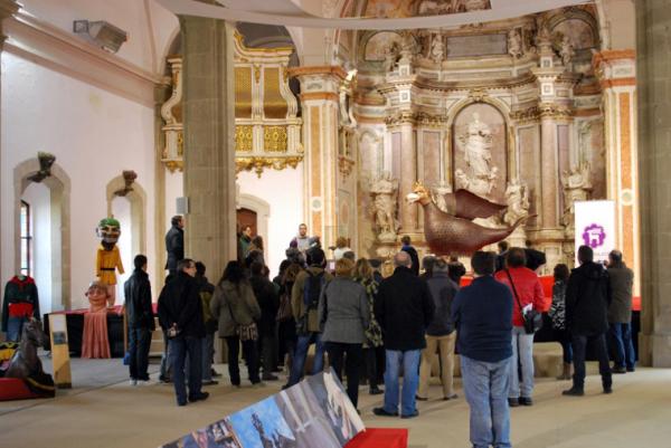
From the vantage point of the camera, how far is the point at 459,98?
23.0 metres

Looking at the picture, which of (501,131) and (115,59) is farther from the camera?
(501,131)

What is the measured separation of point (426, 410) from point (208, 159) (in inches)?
214

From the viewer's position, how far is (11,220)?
14.5m

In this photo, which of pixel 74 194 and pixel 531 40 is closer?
pixel 74 194

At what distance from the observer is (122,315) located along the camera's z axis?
44.6 feet

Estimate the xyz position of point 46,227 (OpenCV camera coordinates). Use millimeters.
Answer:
(-5137, 60, 16438)

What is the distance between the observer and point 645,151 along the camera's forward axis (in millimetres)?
11875

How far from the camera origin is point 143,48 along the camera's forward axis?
1967 cm

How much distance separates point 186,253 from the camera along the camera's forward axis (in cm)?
1275

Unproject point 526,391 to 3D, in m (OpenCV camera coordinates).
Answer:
(1.82, 1.60, 8.83)

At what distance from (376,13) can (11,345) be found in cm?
1443

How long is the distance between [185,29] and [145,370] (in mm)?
4911

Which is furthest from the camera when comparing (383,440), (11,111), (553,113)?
(553,113)

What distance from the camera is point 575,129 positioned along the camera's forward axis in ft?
71.8

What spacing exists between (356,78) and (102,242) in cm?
876

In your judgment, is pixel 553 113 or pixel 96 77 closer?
pixel 96 77

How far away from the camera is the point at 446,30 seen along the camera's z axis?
2300cm

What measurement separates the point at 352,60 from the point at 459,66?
2729mm

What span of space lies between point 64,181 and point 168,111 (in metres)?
4.32

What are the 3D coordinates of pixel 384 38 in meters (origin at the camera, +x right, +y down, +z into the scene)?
(1.20, -4.57, 22.75)

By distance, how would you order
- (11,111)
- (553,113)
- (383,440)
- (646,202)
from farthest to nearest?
(553,113) → (11,111) → (646,202) → (383,440)

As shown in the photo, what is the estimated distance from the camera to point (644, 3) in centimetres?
1194
